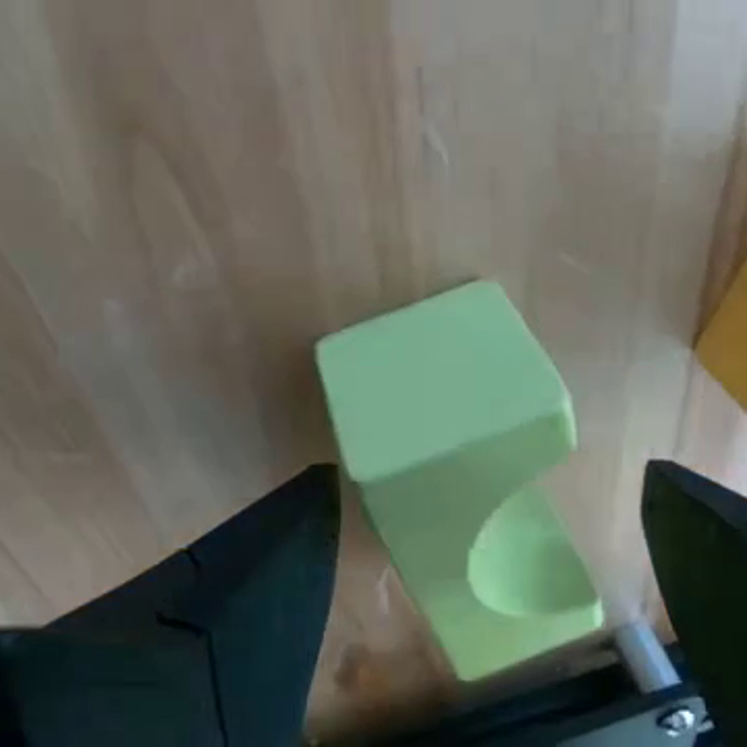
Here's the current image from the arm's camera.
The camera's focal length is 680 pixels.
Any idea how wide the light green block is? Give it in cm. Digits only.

2.7

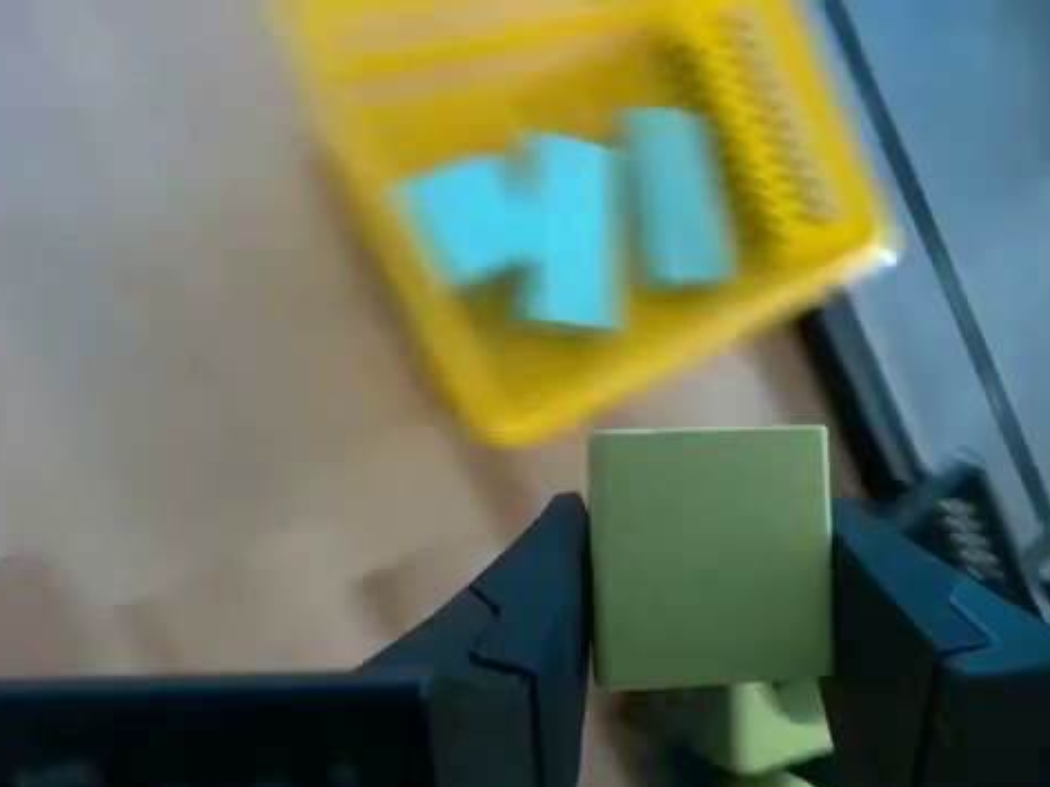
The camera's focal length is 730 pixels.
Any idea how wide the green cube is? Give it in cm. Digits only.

2.8

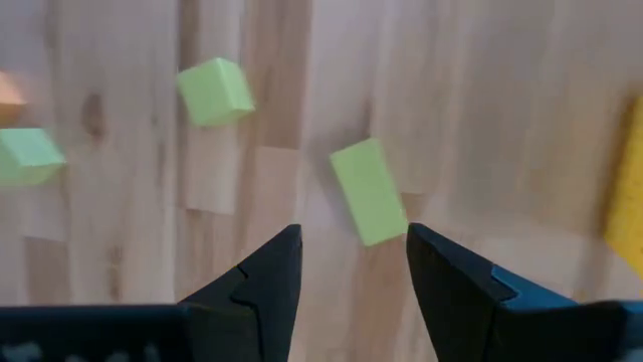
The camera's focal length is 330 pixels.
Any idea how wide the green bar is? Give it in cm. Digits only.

3.1

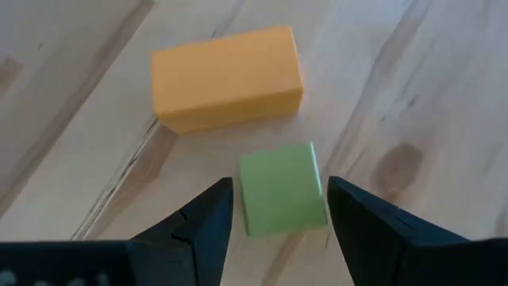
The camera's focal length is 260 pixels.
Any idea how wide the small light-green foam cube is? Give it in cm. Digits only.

3.0

